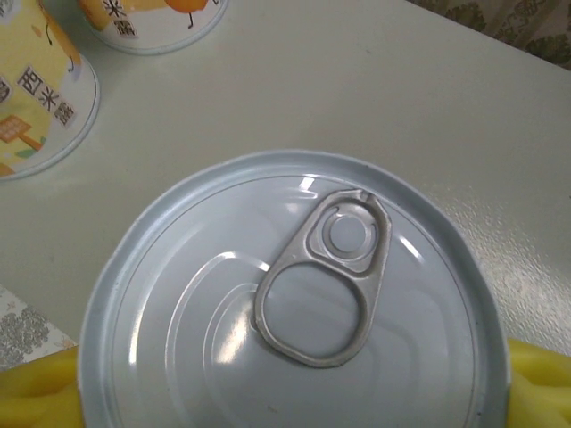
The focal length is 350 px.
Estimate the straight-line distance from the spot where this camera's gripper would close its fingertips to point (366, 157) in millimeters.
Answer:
85

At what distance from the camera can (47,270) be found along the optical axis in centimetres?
13.4

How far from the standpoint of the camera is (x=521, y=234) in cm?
13.5

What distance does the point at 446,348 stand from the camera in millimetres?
74

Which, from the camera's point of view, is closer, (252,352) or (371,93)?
(252,352)

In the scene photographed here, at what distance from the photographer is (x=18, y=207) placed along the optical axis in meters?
0.142

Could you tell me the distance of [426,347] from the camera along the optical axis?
7.6cm

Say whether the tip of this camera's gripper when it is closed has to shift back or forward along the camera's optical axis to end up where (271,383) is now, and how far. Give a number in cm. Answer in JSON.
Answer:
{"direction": "back", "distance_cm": 2.7}

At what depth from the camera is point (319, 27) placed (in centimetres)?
16.8

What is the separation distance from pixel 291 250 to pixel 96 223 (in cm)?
10.3

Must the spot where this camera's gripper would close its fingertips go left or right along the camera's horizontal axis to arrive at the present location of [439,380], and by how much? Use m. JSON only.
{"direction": "right", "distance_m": 0.030}

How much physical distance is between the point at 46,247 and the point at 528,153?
0.202 meters

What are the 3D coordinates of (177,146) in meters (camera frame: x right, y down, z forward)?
(-0.048, -0.029, 0.150)

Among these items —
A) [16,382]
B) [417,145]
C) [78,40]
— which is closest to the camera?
[16,382]

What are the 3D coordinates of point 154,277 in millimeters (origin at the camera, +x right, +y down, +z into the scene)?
(-27, 13, 70)

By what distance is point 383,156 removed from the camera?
14.7 cm

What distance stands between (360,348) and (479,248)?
92mm

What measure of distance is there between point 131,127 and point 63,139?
0.027 metres

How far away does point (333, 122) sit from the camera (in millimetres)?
152

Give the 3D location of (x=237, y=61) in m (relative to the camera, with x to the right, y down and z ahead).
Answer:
(-0.024, -0.072, 0.163)

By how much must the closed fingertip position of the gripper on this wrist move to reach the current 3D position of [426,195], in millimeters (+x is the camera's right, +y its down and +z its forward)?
(54, -42, 47)

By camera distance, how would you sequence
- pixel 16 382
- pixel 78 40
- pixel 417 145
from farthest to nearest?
1. pixel 78 40
2. pixel 417 145
3. pixel 16 382

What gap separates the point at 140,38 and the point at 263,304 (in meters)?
0.145

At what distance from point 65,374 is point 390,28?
0.601ft

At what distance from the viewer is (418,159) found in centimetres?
14.6

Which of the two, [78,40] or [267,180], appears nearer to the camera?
[267,180]

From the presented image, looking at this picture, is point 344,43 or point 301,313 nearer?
point 301,313
